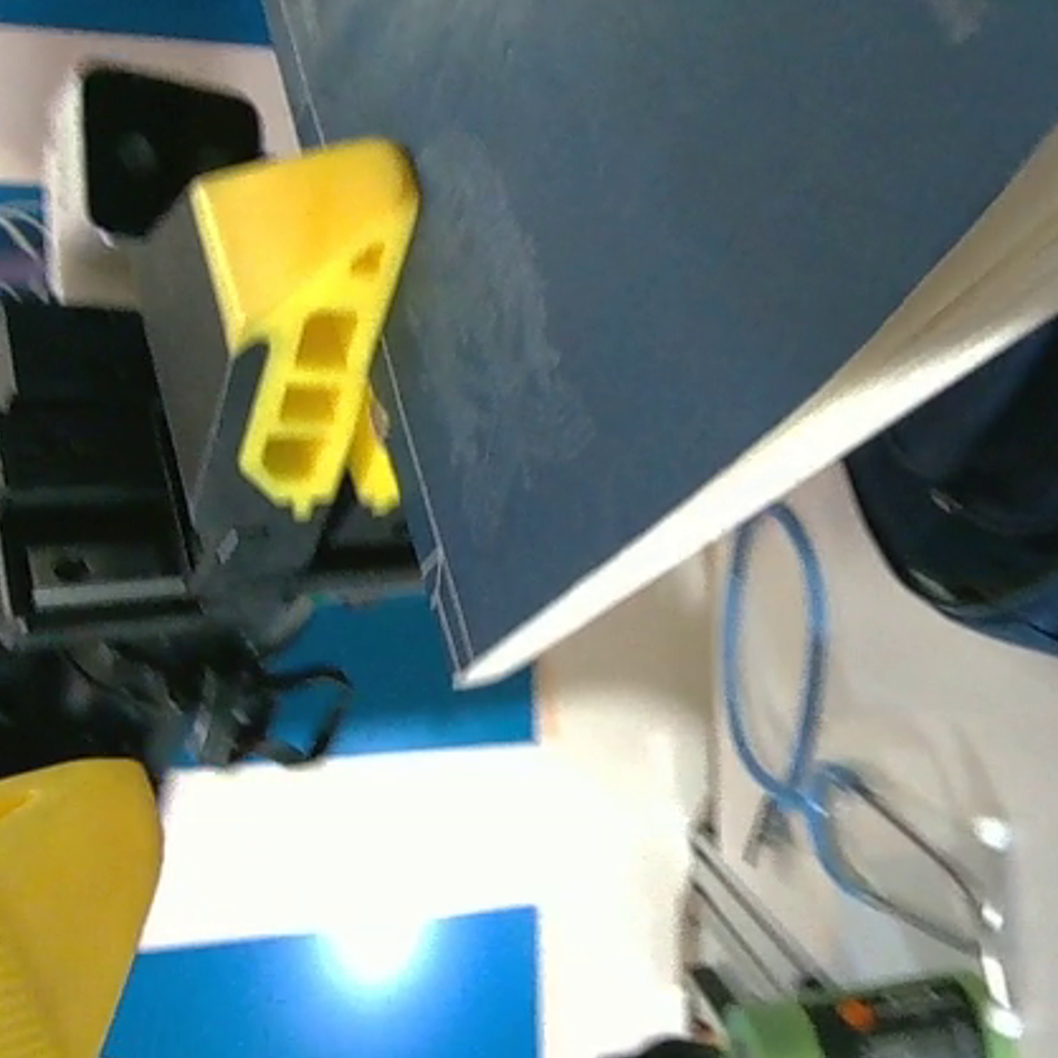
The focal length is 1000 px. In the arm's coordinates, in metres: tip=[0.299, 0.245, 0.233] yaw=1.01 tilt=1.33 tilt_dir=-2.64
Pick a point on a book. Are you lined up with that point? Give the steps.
Book: at (778, 130)
Where the gripper would land if lowered straight down: right of the image
Error right in the image ≈ 0.001 m
Error up in the image ≈ 0.067 m
Image right, in the arm's axes = (cos(yaw), sin(yaw)) = (cos(1.01), sin(1.01)) = (0.532, 0.847)
Image up, in the arm's axes = (-sin(yaw), cos(yaw)) = (-0.847, 0.532)
Move = error right × image right + error up × image up = 0.001 × (0.532, 0.847) + 0.067 × (-0.847, 0.532) = (-0.056, 0.036) m
Goal = tip + move = (0.299, 0.245) + (-0.056, 0.036) = (0.243, 0.281) m
Length of the move = √((-0.056)² + 0.036²) = 0.067 m
Lined up (within 0.02 m)? 0.067 ≥ 0.02, so no
